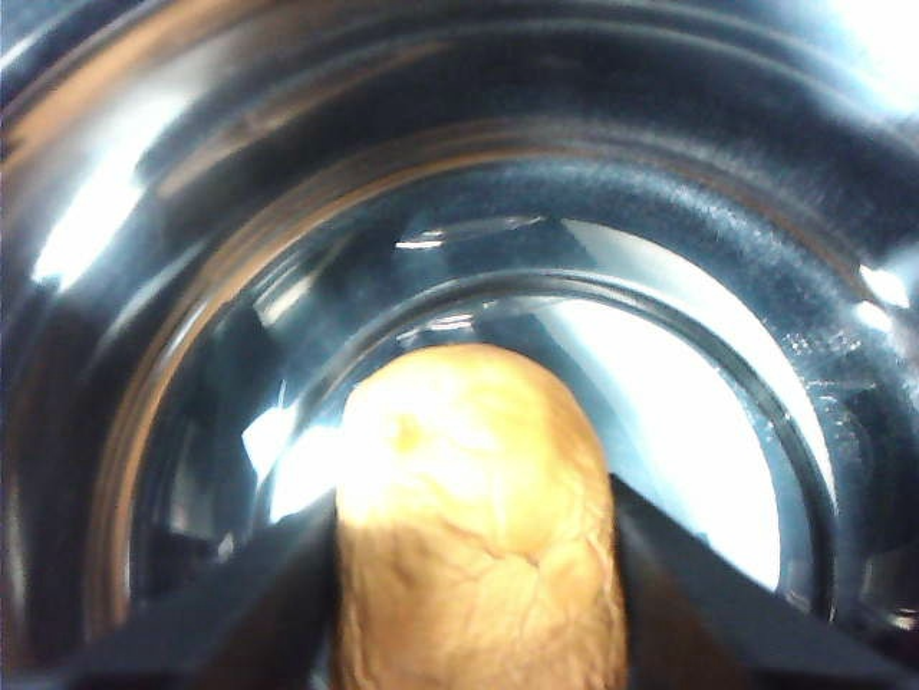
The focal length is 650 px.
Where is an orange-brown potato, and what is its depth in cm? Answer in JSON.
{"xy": [481, 519], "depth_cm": 9.3}
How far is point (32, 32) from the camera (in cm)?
8.3
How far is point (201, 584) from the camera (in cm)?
8.5
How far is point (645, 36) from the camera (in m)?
0.109
